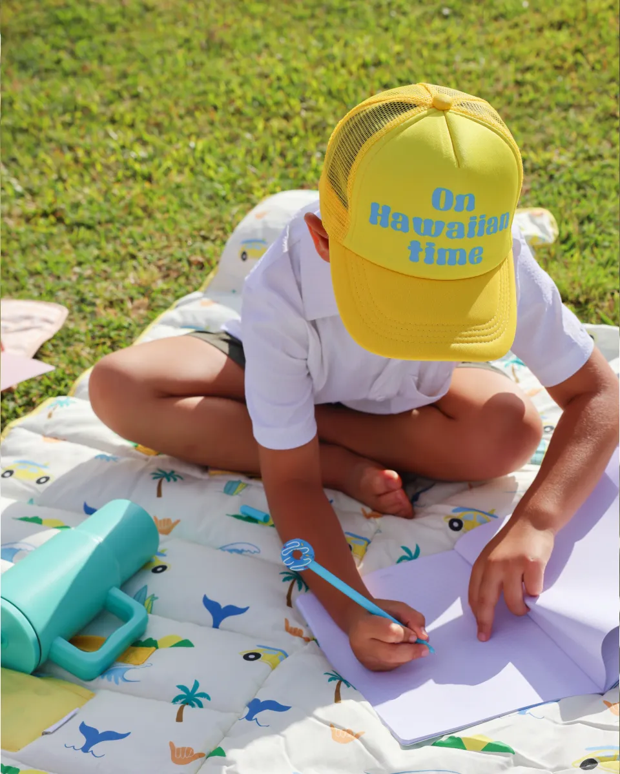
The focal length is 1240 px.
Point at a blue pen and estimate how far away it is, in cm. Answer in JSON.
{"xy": [330, 578], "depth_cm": 99.5}
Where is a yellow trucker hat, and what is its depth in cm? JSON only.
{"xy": [423, 225], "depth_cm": 92.0}
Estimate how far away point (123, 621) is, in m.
1.055
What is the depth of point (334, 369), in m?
1.136
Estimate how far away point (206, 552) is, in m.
1.125
